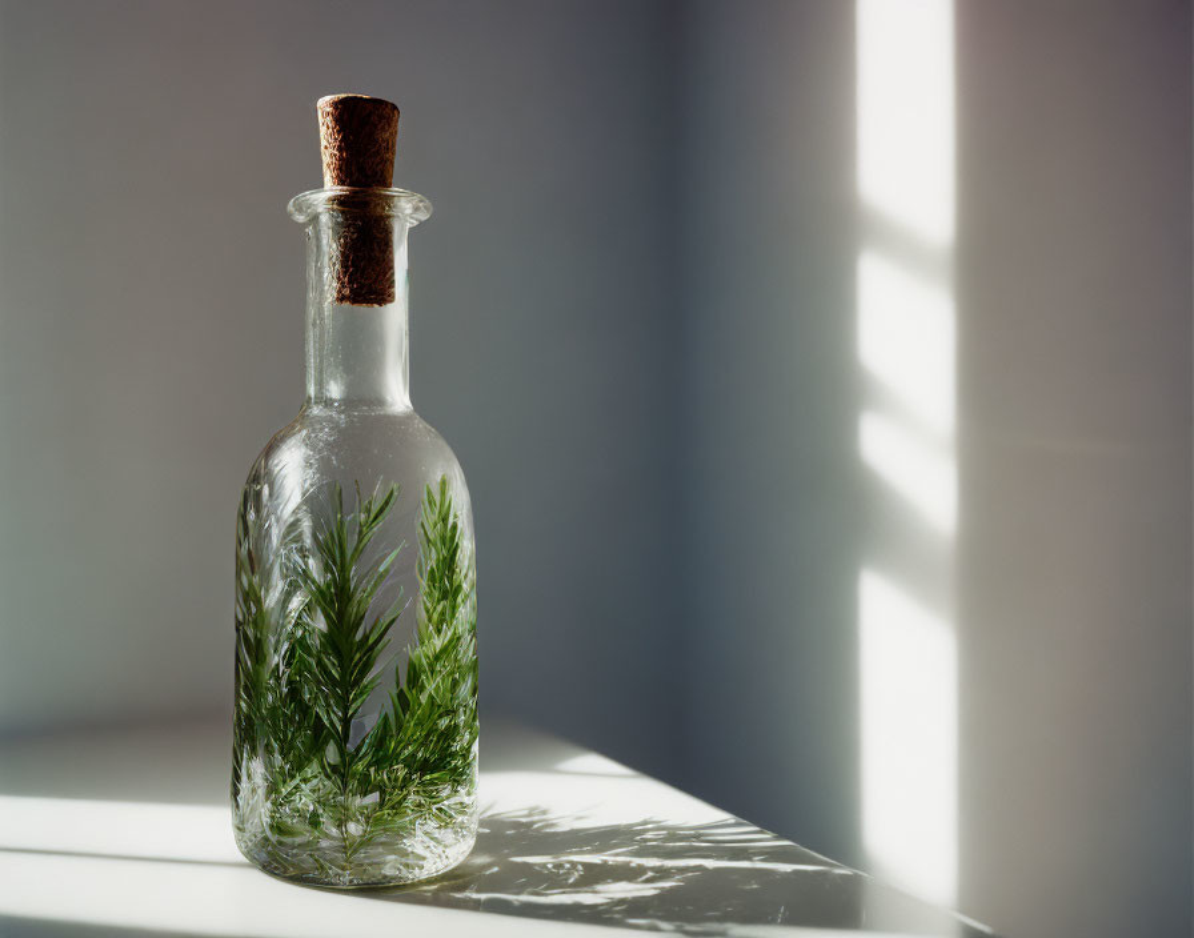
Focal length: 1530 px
**Question:** 0.2 m: is the glass bottle farther than that from the camera?
**Answer:** yes

**Question:** If you stretched a string from the rosemary sprig at pixel (343, 672) straight to the cork stopper at pixel (361, 167), how long would it be in meters? Roughly is fine. Number only.
**Answer:** 0.14

**Question:** how far is the glass bottle at pixel (355, 588) from the surface at (68, 525) in real life
In meters, please. Roughly is fine. Number only.
**Answer:** 0.26

**Question:** Depth to the cork stopper, please. In meters, please. Roughly is fine. Number only.
**Answer:** 0.44

